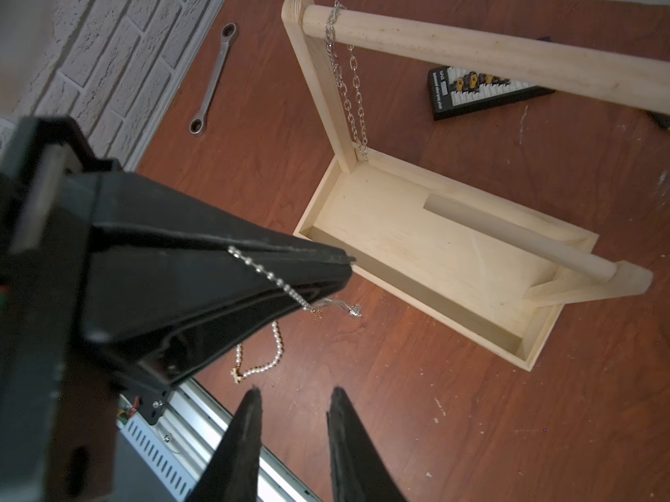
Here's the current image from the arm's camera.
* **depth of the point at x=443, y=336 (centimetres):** 37
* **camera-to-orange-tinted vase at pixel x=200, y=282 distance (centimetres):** can't see any orange-tinted vase
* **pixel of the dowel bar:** x=497, y=57
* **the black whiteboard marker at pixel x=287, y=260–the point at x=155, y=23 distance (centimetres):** black whiteboard marker not visible
